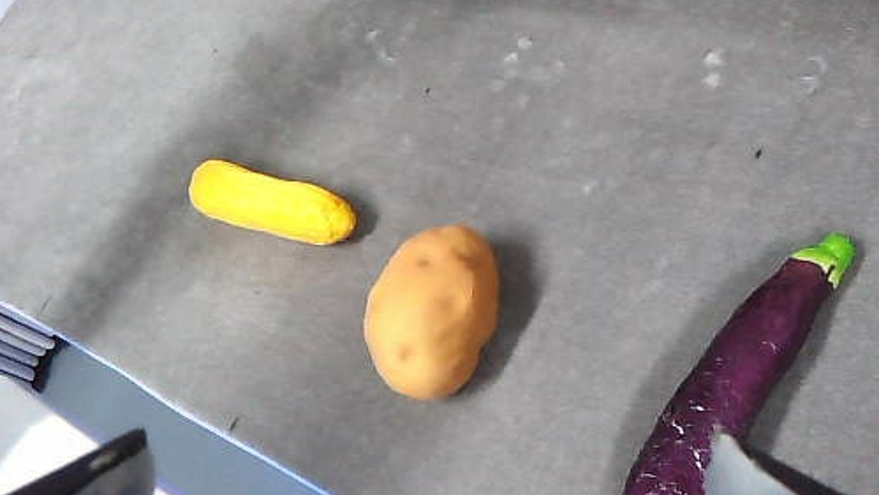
Looking at the tan potato and the dark grey table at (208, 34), what sits nearer the lens is the tan potato.
A grasp on the yellow corn cob requires a jaw opening of about 1.4in.
The tan potato measures 2.5in across.
The green stem appears at a camera distance of 13.8in.
Tip to tip, the tan potato measures about 3.6in.
